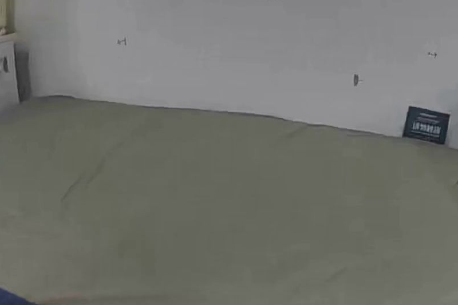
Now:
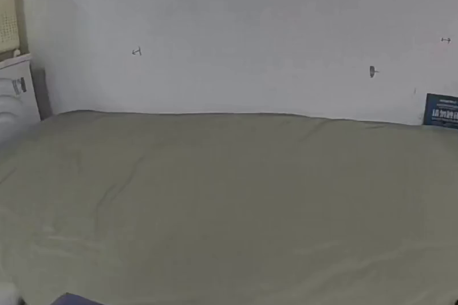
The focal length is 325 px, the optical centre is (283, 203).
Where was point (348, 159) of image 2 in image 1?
[325, 164]
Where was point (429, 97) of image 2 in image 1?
[410, 110]
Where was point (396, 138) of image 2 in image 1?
[376, 148]
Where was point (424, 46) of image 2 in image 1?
[410, 59]
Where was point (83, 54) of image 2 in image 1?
[69, 38]
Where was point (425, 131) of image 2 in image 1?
[404, 143]
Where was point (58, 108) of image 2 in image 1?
[38, 91]
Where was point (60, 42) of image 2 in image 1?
[47, 24]
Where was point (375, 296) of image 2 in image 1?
[345, 303]
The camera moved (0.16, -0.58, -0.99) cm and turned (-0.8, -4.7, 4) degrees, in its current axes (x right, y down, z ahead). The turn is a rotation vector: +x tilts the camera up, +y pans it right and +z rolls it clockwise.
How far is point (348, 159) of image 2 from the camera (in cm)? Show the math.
In image 1: (325, 164)
Lens distortion: small
Without the rotation = (325, 164) rotated by (0.8, 4.7, -4) degrees = (349, 155)
Parallax in y = 155 - 159 = -4 px, too small to triangulate
Estimated depth: about 81.4 cm
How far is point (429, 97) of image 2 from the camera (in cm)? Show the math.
In image 1: (410, 110)
Lens distortion: too large to triangulate
Estimated depth: about 112.5 cm
